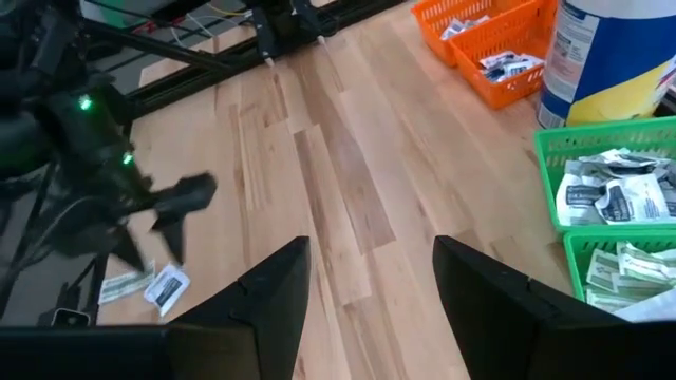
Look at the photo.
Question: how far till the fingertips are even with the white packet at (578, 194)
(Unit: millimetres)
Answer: 195 millimeters

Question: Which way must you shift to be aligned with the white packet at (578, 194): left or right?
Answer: right

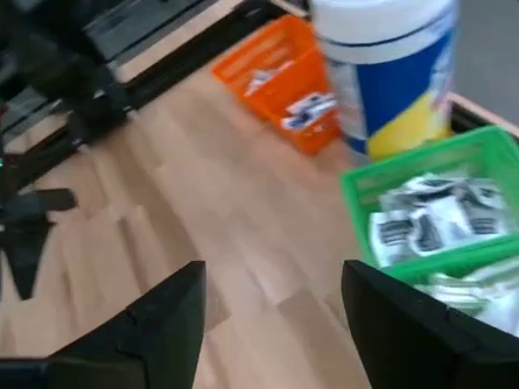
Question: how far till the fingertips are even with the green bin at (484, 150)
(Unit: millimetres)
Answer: 259 millimeters

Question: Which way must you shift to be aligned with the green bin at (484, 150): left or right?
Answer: right

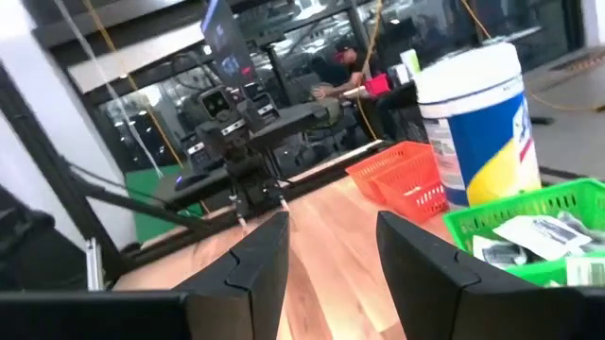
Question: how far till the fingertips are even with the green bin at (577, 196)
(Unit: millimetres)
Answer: 193 millimeters

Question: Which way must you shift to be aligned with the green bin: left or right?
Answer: right

